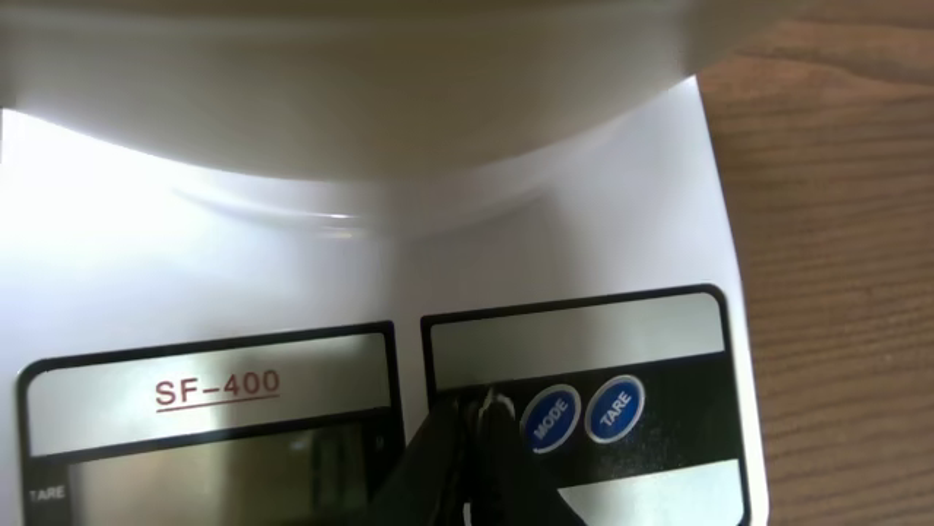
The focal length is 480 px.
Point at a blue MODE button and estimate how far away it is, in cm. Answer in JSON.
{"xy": [552, 411], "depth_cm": 9.8}
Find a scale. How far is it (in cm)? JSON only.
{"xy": [286, 333], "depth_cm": 9.2}
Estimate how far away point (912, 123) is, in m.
0.146
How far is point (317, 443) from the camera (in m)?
0.091
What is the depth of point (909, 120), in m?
0.146
